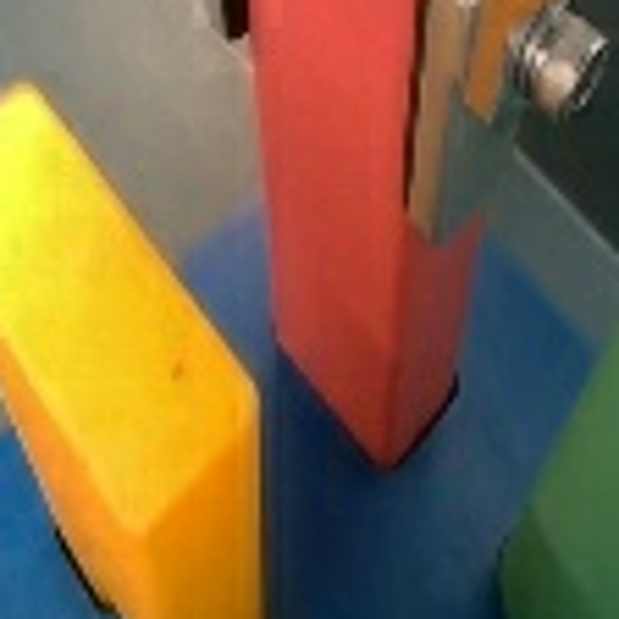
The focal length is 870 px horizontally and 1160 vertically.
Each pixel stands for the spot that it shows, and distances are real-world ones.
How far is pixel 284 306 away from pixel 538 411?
67 mm

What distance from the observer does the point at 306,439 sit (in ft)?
0.699

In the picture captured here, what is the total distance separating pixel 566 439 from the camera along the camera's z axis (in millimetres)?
157

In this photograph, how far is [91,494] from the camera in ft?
0.361

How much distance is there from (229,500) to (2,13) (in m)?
0.264

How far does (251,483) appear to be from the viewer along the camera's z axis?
11.7cm

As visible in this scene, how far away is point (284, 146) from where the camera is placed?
164mm

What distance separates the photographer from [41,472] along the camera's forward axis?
0.527 feet

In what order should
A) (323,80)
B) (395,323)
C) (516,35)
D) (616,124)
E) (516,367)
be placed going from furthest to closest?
(616,124) → (516,367) → (395,323) → (323,80) → (516,35)

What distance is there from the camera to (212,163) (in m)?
0.306

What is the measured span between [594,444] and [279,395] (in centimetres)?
9.3

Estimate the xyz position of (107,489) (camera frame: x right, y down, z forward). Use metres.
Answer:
(-0.023, 0.015, 0.100)

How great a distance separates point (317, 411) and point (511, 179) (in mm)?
127

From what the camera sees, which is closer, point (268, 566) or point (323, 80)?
point (323, 80)

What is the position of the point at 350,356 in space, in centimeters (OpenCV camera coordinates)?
(0.9, 0.8, 19.1)

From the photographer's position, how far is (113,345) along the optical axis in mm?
107

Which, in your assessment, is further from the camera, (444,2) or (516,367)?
(516,367)

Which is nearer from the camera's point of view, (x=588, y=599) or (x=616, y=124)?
(x=588, y=599)

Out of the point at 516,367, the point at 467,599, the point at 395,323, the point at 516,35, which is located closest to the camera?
the point at 516,35

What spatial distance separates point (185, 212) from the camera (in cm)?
29.7

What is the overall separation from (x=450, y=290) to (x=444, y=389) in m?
0.035

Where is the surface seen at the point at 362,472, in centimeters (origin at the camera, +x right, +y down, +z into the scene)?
(1.3, 2.9, 21.1)
